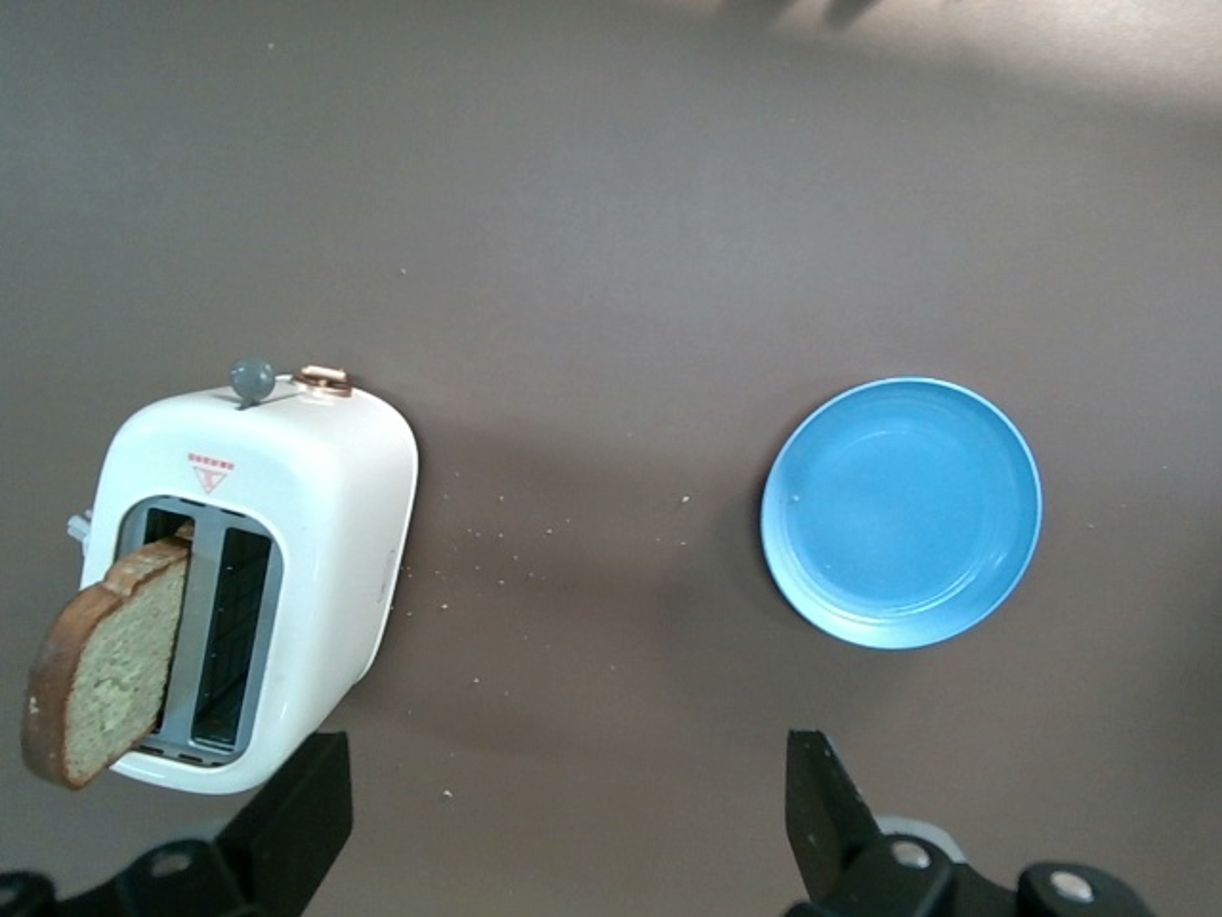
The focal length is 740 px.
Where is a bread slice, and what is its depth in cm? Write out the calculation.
Location: (105, 660)
Edge pixels: (73, 789), (126, 557)
Size in the image = √((126 − 73)² + (789 − 557)²) = 238 px
Physical size ≈ 11.0 cm
Distance from the camera = focal length × physical size / size in the image = 740 × 11.0 / 238 = 34.2 cm
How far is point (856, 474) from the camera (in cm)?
53.8
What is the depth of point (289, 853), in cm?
12.2
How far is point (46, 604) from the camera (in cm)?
56.0
